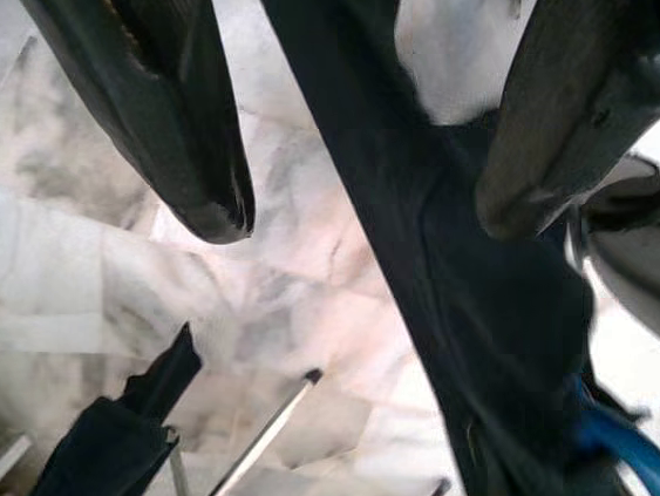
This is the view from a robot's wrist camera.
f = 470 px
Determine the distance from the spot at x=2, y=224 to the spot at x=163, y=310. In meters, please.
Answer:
0.364
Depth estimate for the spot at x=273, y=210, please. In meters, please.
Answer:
0.878
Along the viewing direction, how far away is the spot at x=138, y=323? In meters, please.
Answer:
1.030
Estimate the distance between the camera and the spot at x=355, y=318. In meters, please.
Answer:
0.964
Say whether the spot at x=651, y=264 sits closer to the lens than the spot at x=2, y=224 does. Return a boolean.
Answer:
true
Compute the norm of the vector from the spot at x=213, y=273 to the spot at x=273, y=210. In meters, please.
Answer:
0.192
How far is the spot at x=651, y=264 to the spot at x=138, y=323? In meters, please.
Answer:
0.979
